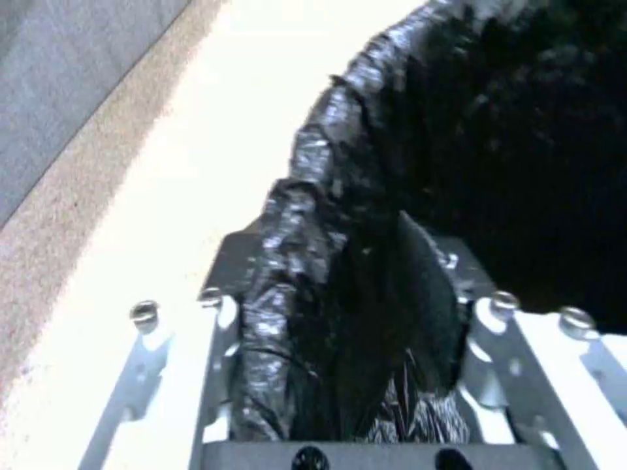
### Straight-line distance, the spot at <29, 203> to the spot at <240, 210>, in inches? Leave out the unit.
10.4

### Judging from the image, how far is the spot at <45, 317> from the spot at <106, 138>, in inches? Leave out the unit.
7.3

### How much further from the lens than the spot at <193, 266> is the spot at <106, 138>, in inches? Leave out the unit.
2.8

